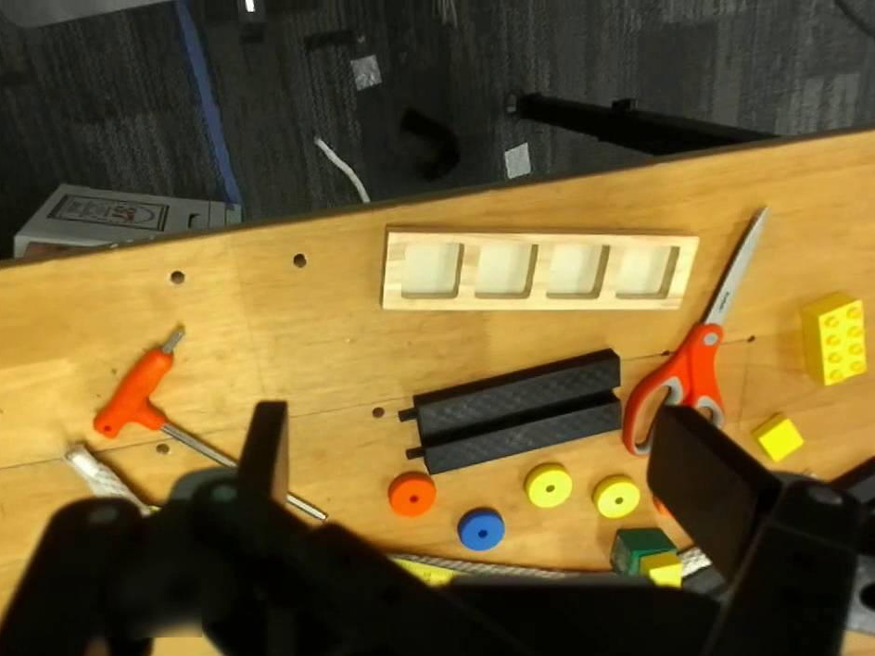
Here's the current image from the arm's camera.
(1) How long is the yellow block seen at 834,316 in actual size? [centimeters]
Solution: ~6.8cm.
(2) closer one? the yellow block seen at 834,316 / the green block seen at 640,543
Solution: The yellow block.
